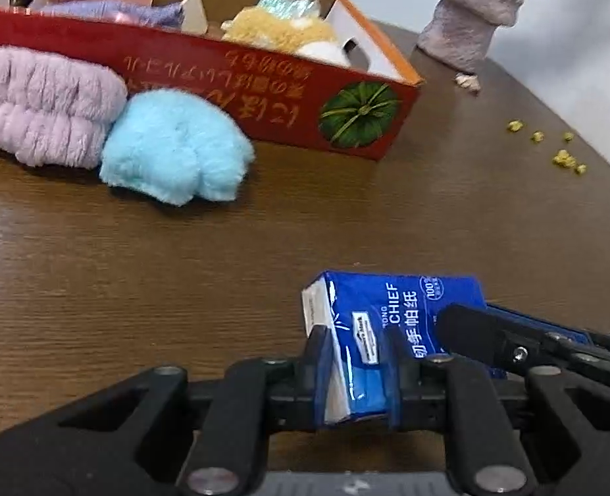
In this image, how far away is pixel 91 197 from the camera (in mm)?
248

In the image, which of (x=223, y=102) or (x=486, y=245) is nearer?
(x=223, y=102)

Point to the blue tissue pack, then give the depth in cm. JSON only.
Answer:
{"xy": [363, 297], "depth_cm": 16.3}

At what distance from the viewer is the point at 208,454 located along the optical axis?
69mm

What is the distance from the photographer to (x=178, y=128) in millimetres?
261

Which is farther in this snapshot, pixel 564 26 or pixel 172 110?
pixel 564 26

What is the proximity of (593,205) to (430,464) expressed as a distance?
16.37 inches

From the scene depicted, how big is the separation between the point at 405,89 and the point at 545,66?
1.932 ft

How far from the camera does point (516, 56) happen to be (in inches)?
32.28

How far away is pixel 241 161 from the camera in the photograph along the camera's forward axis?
27.9cm

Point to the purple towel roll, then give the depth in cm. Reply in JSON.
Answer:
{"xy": [39, 107], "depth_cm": 22.9}

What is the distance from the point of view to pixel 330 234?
0.964 ft

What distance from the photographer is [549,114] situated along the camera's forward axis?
2.274 ft

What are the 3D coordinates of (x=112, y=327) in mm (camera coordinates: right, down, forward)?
(-83, 35, 200)

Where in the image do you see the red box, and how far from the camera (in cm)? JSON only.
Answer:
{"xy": [177, 67], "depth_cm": 28.6}

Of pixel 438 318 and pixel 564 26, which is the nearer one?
pixel 438 318

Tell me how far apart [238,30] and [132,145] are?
200mm

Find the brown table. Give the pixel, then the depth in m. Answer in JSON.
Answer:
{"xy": [32, 278], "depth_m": 0.200}

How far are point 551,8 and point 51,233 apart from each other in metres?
0.87

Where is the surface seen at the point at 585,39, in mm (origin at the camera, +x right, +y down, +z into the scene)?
(465, -347, 673)

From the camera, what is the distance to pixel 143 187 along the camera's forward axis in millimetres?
247

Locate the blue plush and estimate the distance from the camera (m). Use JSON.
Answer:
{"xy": [177, 153], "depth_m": 0.249}
